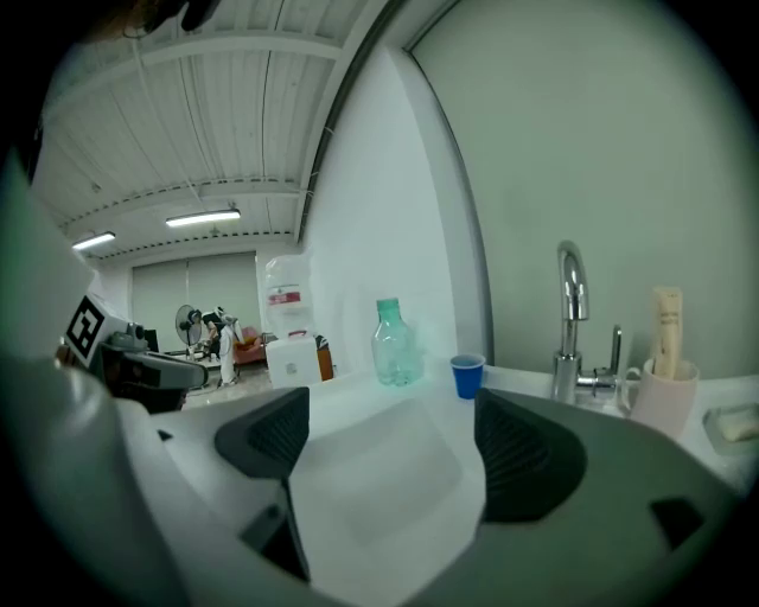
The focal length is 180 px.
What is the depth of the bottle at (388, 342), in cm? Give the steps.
Real size ≈ 11.8 cm
Endpoints: (372, 346), (414, 338)
Apparent size = sqrt((414 - 372)^2 + (346 - 338)^2) = 43 px
Depth = focal length * real size / apparent size = 180 * 11.8 / 43 = 49.4 cm
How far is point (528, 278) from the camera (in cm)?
38.5
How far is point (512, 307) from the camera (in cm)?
42.6
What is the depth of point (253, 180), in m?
1.895
